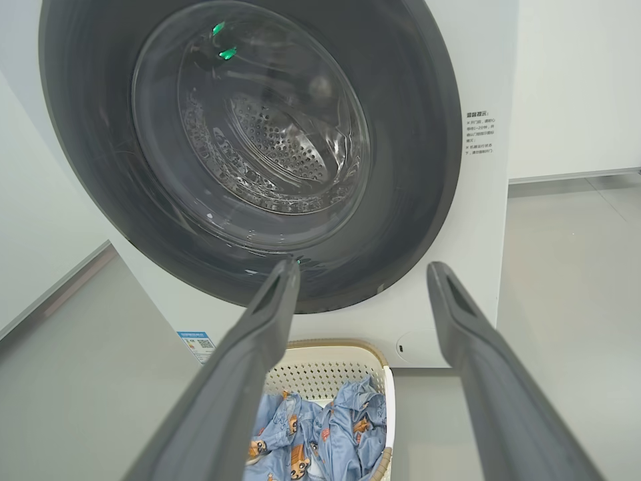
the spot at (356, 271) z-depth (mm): 412
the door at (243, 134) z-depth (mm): 402
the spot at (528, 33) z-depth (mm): 726
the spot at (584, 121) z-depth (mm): 806
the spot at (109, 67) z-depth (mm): 342
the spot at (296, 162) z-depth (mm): 404
